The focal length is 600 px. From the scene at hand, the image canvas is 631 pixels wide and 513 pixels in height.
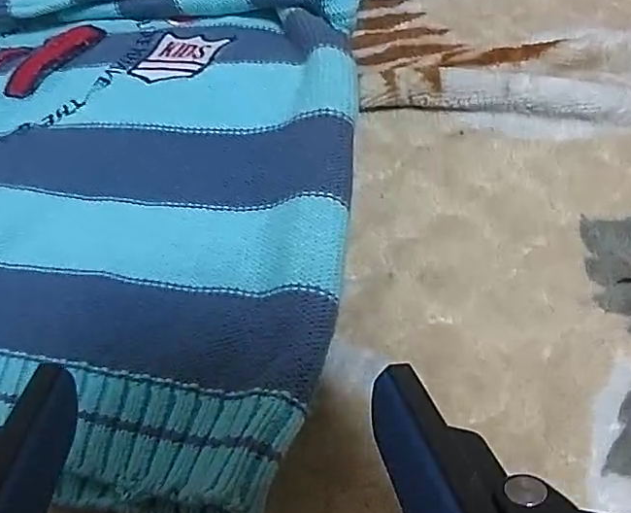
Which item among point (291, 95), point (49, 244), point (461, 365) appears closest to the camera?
point (461, 365)

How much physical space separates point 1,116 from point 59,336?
0.127m

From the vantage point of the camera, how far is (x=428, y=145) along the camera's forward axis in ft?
0.731

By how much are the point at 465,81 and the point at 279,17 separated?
104 millimetres

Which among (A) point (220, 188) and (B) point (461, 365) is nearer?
(B) point (461, 365)

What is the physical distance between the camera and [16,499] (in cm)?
7.8

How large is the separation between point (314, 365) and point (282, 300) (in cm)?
2.4

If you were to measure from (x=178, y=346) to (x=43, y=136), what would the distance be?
12.1 centimetres

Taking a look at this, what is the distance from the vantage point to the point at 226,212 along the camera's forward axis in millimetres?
206

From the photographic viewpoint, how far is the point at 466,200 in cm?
20.8

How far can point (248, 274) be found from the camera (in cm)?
19.0

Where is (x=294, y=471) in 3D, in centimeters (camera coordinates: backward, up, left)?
(-16.3, -6.2, 0.5)

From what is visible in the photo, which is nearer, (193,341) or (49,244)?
(193,341)

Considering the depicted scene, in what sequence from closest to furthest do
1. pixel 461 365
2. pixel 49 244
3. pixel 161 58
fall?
pixel 461 365 → pixel 49 244 → pixel 161 58

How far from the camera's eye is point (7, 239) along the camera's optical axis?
20.6 centimetres

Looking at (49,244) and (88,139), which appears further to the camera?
(88,139)

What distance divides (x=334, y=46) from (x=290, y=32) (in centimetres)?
3.0

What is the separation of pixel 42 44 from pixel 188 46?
0.090 meters

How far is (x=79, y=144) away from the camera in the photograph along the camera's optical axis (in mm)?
228

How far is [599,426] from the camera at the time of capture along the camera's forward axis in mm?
159

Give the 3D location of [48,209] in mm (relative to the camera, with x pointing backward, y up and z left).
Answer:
(-212, 17, 102)

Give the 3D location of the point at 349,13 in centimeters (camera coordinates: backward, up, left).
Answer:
(-25.8, 11.0, -1.8)

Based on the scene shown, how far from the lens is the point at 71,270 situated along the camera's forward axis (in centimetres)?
19.7
